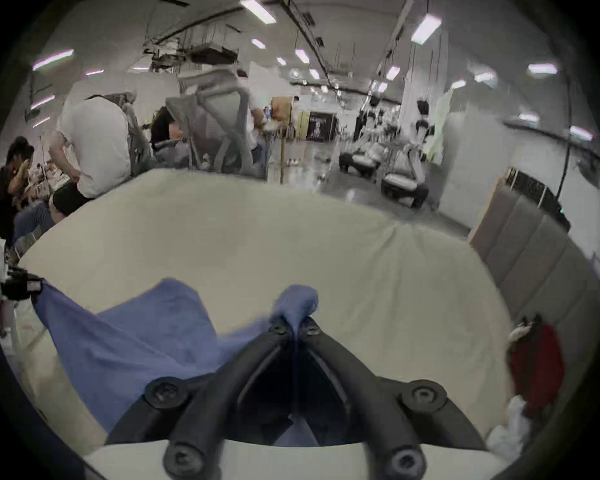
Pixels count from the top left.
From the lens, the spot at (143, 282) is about 29.2 cm away.
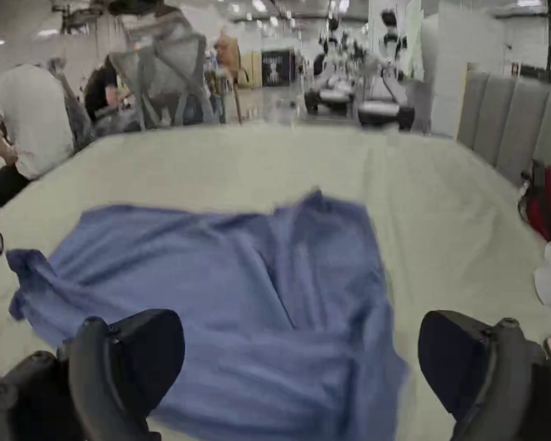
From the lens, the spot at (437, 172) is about 53.9 cm away.
